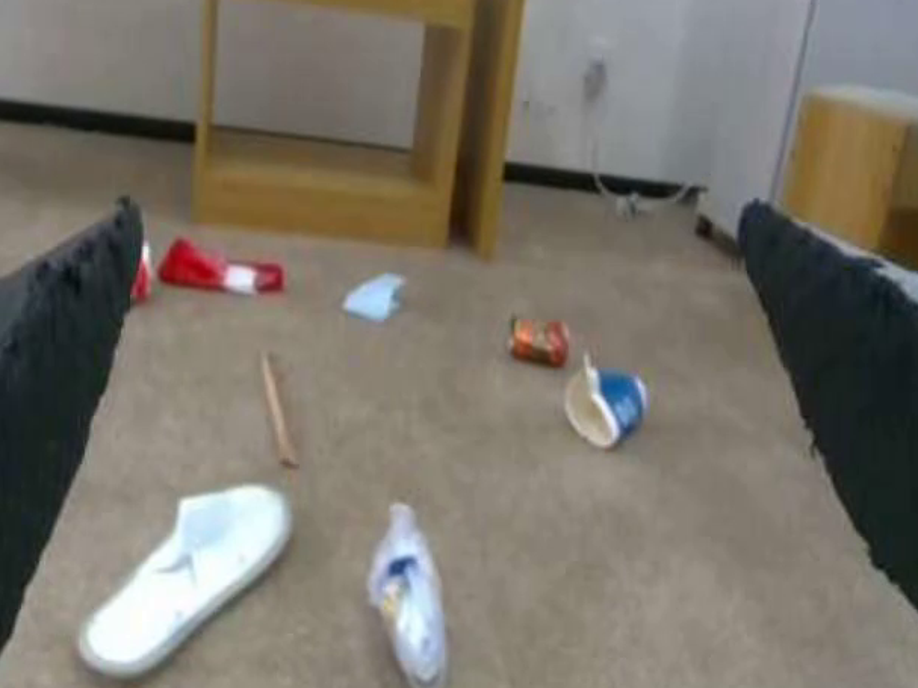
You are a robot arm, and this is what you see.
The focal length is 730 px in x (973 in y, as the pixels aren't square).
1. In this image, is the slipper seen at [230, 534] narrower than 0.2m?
Yes
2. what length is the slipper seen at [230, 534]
About 0.228m
